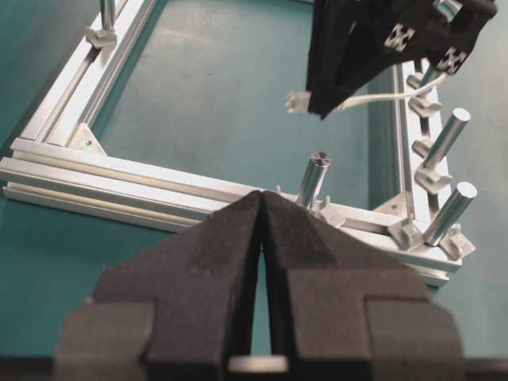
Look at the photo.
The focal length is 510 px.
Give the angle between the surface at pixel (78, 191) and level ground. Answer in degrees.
88°
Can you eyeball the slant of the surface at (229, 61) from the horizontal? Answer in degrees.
0°
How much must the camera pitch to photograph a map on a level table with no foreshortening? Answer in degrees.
40°
